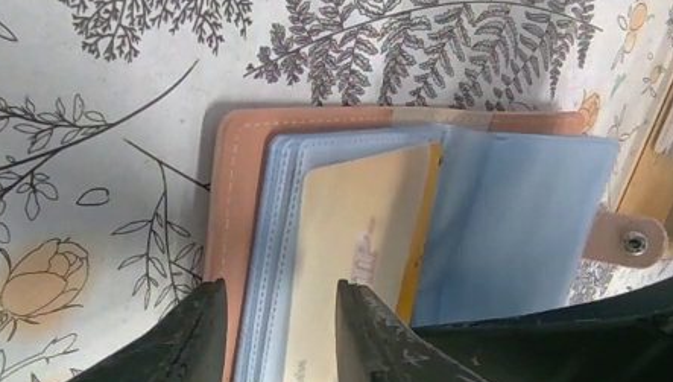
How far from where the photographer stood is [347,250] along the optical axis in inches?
6.80

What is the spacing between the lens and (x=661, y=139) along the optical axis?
328 millimetres

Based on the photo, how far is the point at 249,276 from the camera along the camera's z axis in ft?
0.512

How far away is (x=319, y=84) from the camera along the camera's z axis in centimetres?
16.4

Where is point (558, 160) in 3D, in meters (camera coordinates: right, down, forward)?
(0.071, -0.010, 0.217)

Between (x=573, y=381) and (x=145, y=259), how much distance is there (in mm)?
133

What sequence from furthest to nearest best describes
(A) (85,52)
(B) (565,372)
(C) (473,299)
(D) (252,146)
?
(C) (473,299) > (B) (565,372) > (D) (252,146) > (A) (85,52)

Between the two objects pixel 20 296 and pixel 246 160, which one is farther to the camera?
pixel 246 160

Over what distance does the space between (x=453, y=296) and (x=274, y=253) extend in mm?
86

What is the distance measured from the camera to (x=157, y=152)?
0.138 meters

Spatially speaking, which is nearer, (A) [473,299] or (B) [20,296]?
(B) [20,296]

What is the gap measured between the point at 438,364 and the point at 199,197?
0.250ft

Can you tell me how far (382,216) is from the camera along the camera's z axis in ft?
0.587

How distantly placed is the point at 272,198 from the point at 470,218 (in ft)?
0.273

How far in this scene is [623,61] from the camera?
278mm

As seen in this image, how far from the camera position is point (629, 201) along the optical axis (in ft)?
1.099

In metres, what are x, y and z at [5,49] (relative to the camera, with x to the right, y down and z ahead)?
(-0.057, -0.024, 0.110)

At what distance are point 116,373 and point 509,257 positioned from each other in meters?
0.161

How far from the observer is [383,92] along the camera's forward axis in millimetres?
181

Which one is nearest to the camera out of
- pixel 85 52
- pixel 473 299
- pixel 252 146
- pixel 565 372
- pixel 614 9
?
pixel 85 52

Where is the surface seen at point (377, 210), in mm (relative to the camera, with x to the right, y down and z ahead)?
(11, 5, 176)

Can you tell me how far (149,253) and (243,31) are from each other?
0.054 meters
